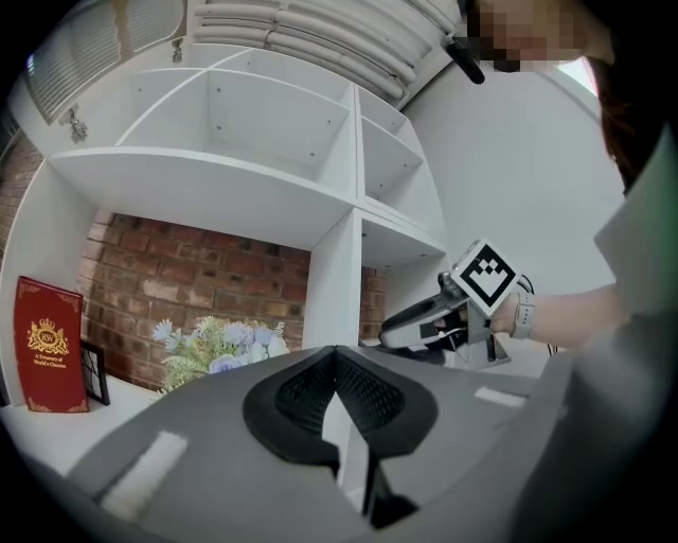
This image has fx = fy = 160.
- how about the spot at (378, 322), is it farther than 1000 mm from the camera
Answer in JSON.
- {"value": false}
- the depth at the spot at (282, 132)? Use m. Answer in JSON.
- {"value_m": 0.377}
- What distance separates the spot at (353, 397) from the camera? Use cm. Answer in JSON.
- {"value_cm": 8.3}
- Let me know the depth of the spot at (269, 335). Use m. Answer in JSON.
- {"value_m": 0.252}
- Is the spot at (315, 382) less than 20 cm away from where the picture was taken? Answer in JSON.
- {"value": true}
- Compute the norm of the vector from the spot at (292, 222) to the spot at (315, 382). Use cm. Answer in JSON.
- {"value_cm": 28.0}
